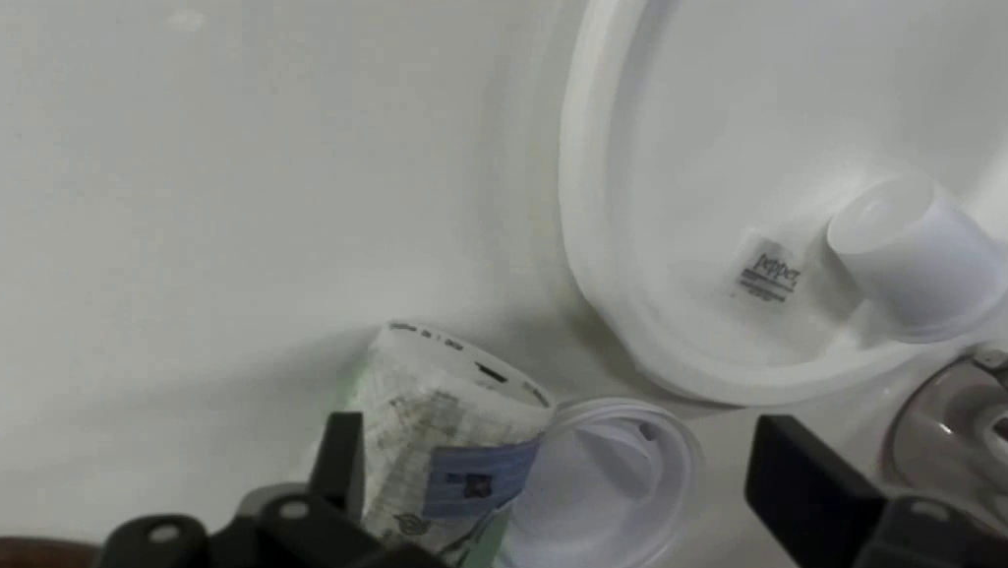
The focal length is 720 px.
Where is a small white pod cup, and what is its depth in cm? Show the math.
Location: (921, 256)
Opposite edges: (878, 185), (973, 328)
Span in the image = √((973 - 878)² + (328 - 185)²) = 172 px
True span ≈ 5.9 cm
Depth = focal length · true span / span in the image = 720 · 5.9 / 172 = 24.7 cm
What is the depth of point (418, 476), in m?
0.195
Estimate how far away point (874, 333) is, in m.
0.290
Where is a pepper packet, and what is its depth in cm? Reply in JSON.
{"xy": [769, 268], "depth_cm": 27.2}
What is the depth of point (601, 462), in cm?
28.8
